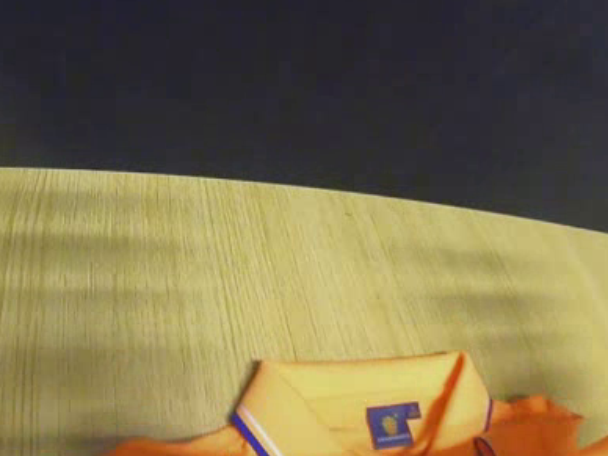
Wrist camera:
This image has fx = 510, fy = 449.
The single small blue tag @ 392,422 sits 12 inches from the camera.
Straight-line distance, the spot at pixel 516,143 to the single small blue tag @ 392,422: 10 inches.
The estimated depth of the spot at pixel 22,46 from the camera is 10 inches.
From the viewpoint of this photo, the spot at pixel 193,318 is 13 inches away.
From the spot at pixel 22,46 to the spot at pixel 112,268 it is 7 inches.
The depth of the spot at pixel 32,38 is 10 inches.
